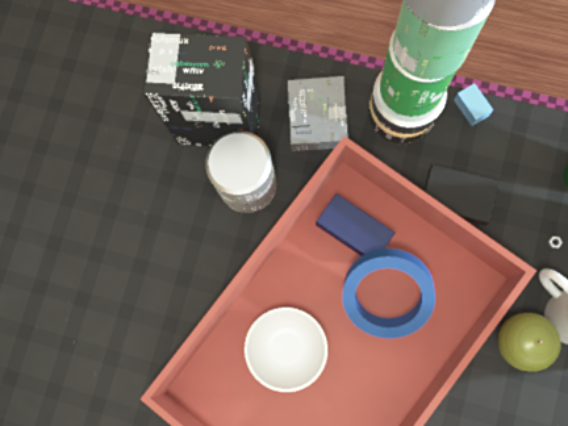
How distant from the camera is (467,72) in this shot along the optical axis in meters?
1.51

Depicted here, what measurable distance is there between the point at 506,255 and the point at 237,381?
34.6 cm

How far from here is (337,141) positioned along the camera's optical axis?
2.609ft

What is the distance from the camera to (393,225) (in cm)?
79.7

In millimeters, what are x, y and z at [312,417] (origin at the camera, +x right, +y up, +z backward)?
(34, -245, -755)

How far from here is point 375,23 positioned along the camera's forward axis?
4.584 feet

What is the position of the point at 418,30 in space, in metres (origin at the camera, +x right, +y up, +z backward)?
(0.116, 0.157, -0.562)

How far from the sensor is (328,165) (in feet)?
2.43

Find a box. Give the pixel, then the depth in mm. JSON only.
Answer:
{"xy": [463, 193], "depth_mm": 782}

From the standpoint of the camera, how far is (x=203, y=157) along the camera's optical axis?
32.68 inches

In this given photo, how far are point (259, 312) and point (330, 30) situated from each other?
895 mm

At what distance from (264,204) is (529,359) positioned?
0.35 m

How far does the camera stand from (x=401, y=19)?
1.921 feet

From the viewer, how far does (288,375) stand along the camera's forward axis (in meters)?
0.76

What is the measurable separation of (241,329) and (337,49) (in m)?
0.97
